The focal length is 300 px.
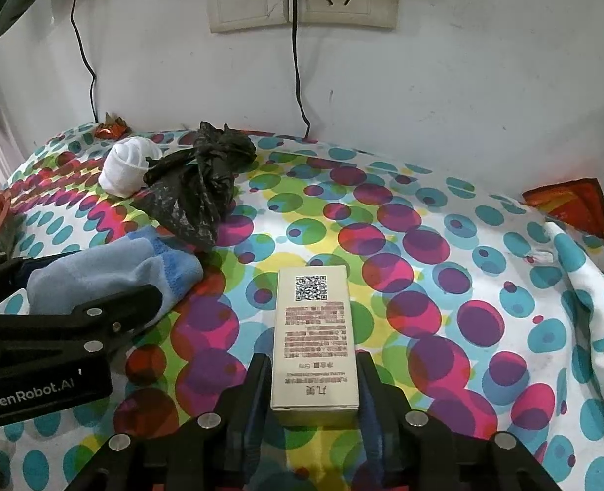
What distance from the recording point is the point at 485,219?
190mm

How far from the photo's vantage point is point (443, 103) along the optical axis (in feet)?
0.66

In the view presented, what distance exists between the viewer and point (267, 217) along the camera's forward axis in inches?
7.81

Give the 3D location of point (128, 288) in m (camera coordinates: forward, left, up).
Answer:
(0.128, 0.084, -0.018)

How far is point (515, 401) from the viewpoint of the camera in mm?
94

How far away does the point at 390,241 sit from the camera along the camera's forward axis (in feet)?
0.58

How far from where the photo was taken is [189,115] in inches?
12.59

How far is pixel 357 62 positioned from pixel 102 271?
0.23 m

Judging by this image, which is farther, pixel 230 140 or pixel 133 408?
pixel 230 140

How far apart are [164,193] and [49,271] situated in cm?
8.1

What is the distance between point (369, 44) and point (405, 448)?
0.25 meters

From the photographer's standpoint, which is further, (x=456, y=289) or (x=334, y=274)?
(x=456, y=289)

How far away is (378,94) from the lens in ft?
0.73

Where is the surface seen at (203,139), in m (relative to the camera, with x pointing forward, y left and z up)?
(0.219, 0.076, 0.085)

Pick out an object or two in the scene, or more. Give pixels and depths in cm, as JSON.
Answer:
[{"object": "small cream box", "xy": [313, 339], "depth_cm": 10.3}]

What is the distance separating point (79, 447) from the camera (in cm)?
9.0

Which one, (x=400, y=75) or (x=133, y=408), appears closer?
(x=133, y=408)

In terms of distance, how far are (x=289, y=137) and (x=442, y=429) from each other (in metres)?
0.27
